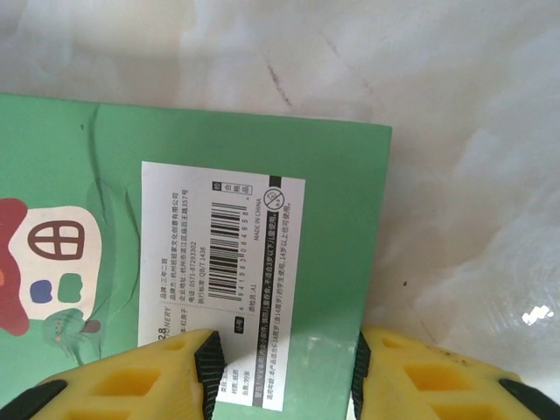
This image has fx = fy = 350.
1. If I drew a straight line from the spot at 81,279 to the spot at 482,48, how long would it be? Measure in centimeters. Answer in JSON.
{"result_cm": 11.2}
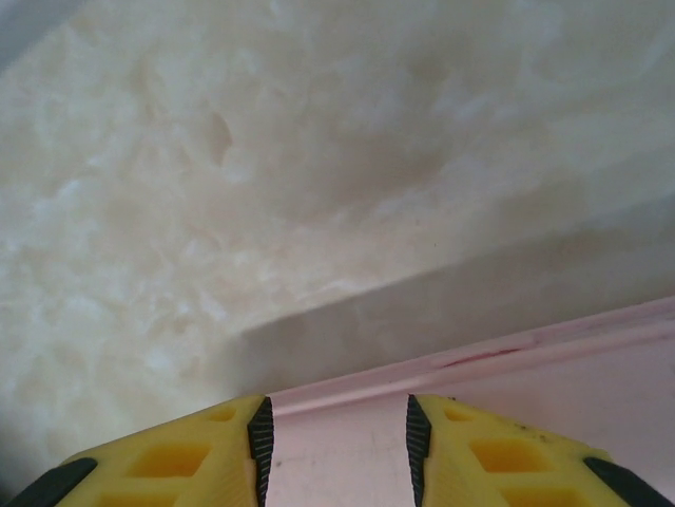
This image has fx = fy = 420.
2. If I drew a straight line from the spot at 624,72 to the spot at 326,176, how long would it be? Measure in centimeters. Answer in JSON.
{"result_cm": 8.7}
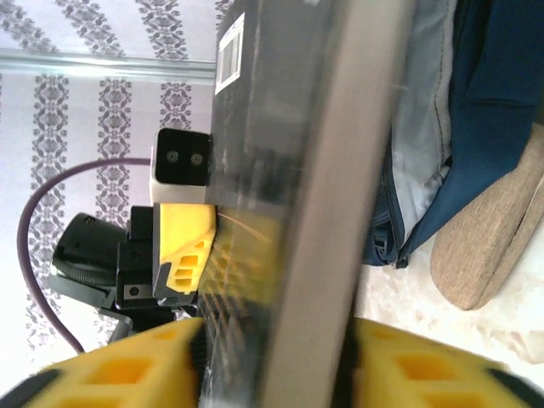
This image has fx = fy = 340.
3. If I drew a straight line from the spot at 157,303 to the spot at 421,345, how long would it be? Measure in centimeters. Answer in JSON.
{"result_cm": 18.8}
